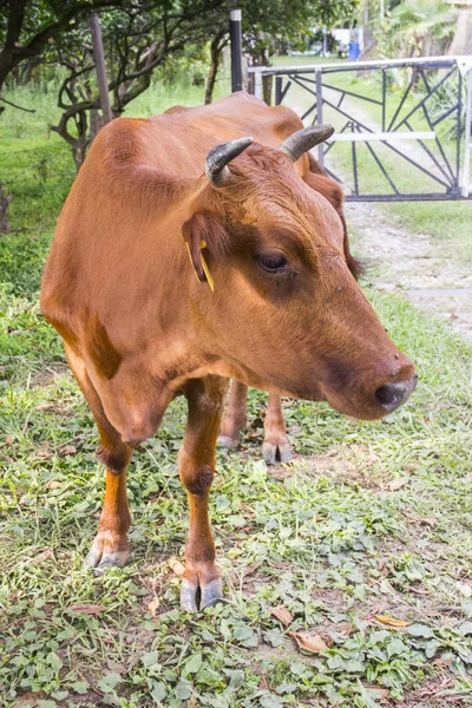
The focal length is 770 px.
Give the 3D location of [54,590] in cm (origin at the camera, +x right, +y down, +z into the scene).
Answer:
(-70, 92, 301)

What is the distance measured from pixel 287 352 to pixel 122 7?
642 centimetres

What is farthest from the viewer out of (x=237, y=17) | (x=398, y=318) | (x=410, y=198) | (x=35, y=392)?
(x=410, y=198)

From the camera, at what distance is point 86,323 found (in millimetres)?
2697

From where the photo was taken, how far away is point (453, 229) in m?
8.84

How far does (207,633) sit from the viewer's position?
2799 mm

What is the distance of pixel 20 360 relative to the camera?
16.3ft

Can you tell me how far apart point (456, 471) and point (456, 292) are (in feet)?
10.3

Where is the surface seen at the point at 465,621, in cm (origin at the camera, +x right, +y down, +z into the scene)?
(85, 99, 288)

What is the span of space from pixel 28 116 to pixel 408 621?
1250 cm

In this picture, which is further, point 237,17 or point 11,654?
point 237,17

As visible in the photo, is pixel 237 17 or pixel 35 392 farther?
pixel 237 17

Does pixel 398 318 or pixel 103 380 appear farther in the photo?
pixel 398 318

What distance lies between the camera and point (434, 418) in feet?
14.5

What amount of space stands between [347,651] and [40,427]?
85.8 inches

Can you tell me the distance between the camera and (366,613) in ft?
9.64

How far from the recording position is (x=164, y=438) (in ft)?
13.9

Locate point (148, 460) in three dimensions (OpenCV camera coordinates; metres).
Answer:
(-0.45, 0.55, 3.99)

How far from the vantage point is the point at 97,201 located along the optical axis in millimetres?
2697

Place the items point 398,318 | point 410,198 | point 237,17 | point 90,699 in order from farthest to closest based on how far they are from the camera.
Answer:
point 410,198 → point 237,17 → point 398,318 → point 90,699

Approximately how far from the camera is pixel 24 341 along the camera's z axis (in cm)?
522

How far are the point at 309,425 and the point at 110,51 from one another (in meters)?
7.05

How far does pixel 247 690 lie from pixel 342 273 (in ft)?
4.64
